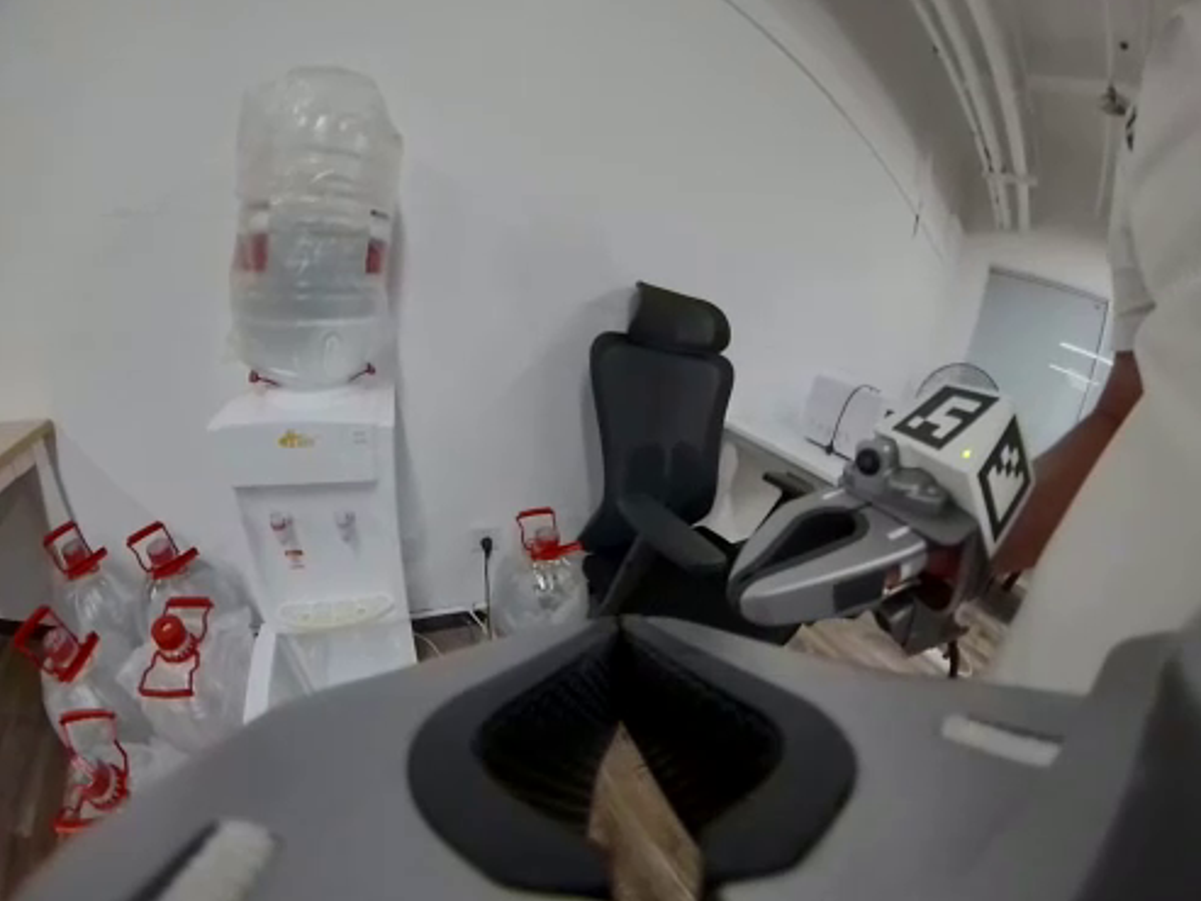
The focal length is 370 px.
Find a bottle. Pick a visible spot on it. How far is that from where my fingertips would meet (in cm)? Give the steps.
Where the fingertips would meet: pixel (628, 612), depth ≈ 11.0 cm
Bottle: pixel (542, 588), depth ≈ 85.8 cm
Ahead = object depth - fingertip depth = 85.8 - 11.0 = 74.8 cm
Right of the fingertips ≈ -15.9 cm
Down from the fingertips ≈ 30.0 cm
Total distance = √(ahead² + right² + down²) = √(74.8² + (-15.9)² + 30.0²) = 82.1 cm
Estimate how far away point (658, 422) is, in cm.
101.8
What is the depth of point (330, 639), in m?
0.612
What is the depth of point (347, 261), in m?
0.456
